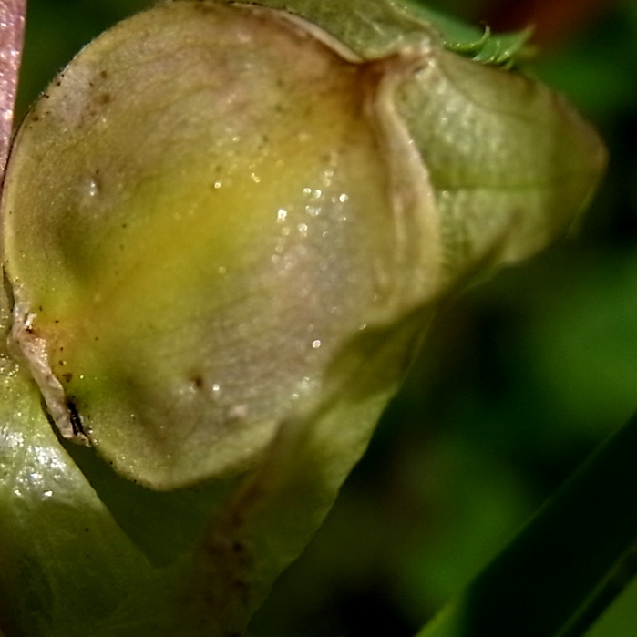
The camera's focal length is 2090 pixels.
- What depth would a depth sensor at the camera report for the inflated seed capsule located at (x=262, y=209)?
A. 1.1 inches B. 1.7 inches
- B. 1.7 inches
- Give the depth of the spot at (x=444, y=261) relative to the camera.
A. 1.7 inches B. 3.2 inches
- A. 1.7 inches
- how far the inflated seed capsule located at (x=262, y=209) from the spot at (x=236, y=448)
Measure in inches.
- 0.2 inches
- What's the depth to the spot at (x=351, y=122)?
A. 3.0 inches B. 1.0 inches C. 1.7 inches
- C. 1.7 inches
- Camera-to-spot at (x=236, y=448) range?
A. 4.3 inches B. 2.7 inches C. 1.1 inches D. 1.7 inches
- D. 1.7 inches
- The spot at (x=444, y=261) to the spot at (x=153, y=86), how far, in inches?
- 0.3 inches
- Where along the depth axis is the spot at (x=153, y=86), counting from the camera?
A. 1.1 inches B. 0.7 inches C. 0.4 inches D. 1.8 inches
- D. 1.8 inches
